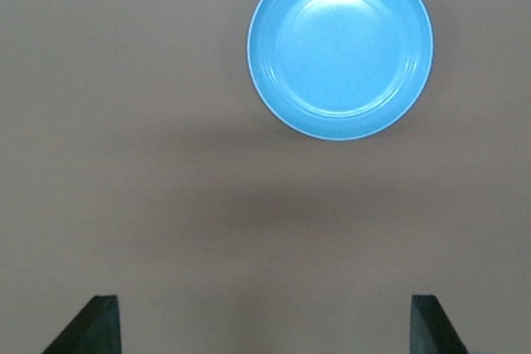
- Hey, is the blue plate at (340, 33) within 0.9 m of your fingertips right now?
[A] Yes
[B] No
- A
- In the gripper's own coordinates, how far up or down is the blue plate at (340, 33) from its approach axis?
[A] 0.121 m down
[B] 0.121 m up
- B
